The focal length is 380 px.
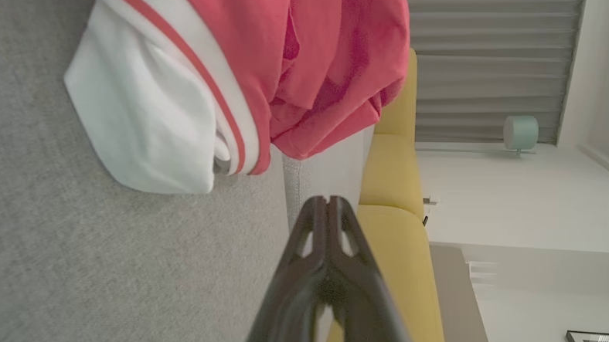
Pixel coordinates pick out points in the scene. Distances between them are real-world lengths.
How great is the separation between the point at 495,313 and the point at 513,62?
8.161 ft

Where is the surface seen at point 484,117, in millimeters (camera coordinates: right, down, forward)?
(1749, -517, 3573)

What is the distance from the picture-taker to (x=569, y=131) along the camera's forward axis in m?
3.345

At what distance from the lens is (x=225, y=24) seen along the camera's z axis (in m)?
0.144

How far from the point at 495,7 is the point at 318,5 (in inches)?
146.31

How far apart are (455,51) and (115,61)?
374.5cm

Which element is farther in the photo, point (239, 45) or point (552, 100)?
point (552, 100)

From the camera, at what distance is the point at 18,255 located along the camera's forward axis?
0.401 feet

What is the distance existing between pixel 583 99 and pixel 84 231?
4063mm

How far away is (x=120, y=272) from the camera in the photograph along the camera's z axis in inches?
6.46

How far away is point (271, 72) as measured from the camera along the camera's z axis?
16.5 cm

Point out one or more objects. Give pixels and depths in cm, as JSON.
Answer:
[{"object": "garment", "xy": [246, 14], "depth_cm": 14.3}]

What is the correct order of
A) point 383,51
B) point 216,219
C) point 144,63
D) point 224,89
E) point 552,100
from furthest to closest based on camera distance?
point 552,100
point 216,219
point 383,51
point 224,89
point 144,63

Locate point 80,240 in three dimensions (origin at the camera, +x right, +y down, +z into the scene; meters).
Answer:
(-0.084, 0.026, 0.145)

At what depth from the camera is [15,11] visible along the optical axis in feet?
0.394

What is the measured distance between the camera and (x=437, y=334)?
1069 mm

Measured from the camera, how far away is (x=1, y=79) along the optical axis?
117mm

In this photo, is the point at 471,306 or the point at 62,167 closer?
the point at 62,167
